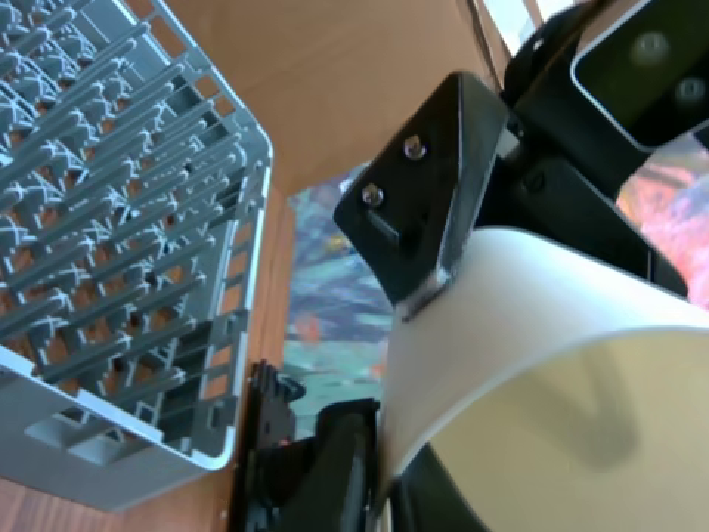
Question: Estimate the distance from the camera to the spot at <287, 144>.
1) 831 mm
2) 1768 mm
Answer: 1

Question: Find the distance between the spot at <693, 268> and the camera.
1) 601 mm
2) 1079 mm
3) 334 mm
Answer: 2

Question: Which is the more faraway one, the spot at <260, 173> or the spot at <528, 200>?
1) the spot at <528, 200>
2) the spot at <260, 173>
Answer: 2

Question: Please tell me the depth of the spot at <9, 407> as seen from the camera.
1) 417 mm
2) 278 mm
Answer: 2

